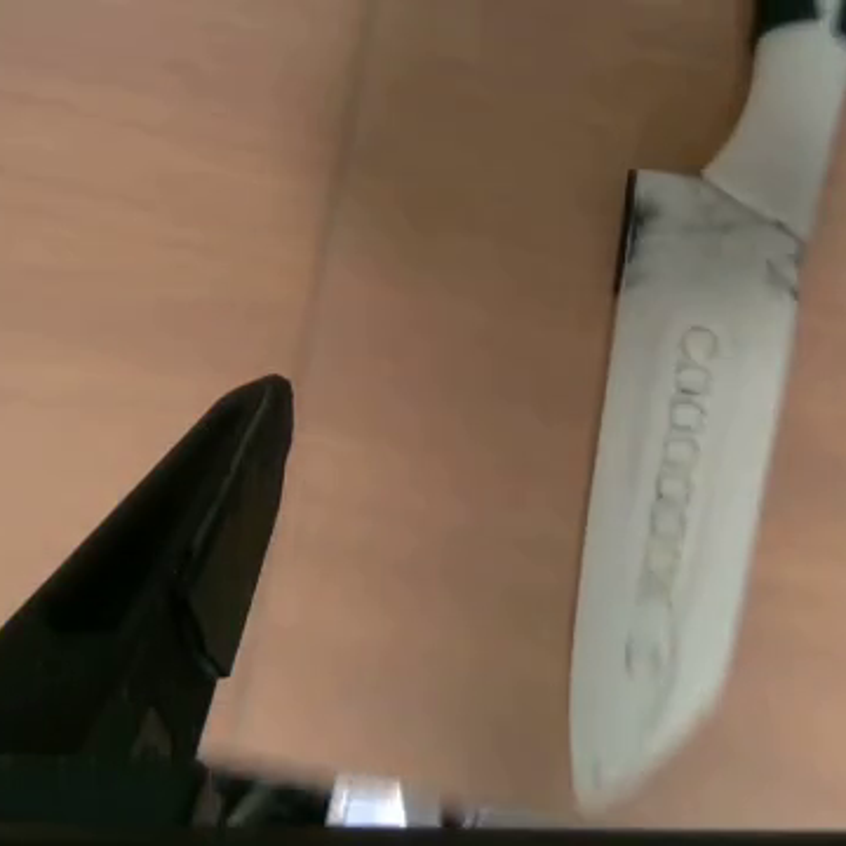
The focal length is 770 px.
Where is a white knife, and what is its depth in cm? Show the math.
Location: (685, 518)
Opposite edges: (607, 378), (779, 415)
Apparent span = √((779 − 607)² + (415 − 378)²) = 176 px
Real span ≈ 4.5 cm
Depth = focal length × real span / apparent span = 770 × 4.5 / 176 = 19.7 cm
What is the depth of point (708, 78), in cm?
20.0
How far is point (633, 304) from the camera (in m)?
0.19
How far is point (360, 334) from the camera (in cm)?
20.2
